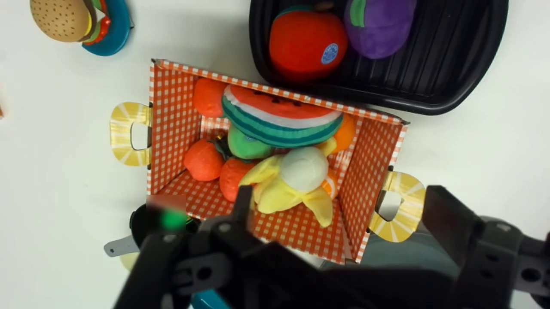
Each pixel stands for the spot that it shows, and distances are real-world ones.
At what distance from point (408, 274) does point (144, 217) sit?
421mm

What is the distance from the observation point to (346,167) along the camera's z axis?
0.427 m

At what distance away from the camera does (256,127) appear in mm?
326

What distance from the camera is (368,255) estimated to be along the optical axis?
0.480m

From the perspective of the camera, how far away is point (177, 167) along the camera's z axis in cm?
42.0

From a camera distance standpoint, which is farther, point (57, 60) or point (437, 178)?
point (57, 60)

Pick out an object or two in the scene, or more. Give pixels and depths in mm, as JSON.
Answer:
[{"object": "black tray", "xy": [447, 68], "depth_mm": 353}, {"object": "toy burger", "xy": [62, 19], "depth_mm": 363}, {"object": "purple plush toy", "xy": [380, 28], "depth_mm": 304}, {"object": "red plush toy", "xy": [307, 45], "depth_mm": 314}, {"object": "plush banana", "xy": [297, 189], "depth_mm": 356}, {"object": "watermelon slice", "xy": [283, 115], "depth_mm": 320}]

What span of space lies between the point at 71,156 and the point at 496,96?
2.021ft

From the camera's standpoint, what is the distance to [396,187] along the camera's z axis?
0.317m

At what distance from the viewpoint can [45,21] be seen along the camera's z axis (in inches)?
14.26

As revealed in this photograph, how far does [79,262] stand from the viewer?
24.84 inches

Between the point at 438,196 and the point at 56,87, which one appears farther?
the point at 56,87

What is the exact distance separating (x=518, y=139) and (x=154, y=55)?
47.0 centimetres

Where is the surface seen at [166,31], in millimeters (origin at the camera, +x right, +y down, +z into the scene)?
(-142, -161, 411)

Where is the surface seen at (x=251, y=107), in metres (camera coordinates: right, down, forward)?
(-0.025, -0.049, 0.324)

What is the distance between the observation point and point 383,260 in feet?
1.570

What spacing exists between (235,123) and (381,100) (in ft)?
0.560
